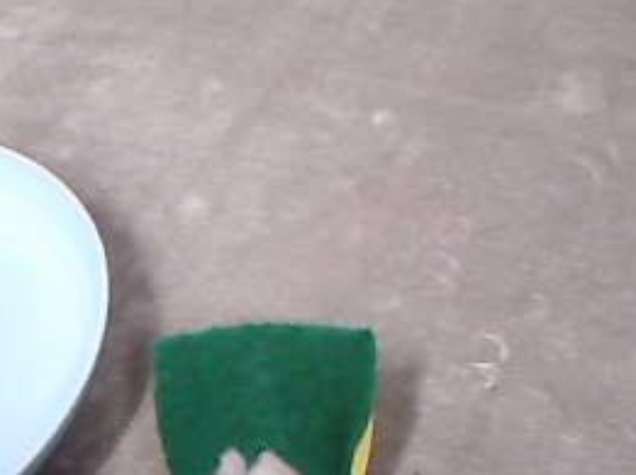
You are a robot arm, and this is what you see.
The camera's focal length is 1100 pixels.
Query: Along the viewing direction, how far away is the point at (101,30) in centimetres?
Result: About 49.3 cm
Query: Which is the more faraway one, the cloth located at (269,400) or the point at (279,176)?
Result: The point at (279,176)
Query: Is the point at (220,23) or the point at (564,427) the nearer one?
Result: The point at (564,427)
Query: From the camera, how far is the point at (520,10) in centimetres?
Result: About 47.8 cm
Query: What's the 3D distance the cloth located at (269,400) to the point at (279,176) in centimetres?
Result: About 13.4 cm
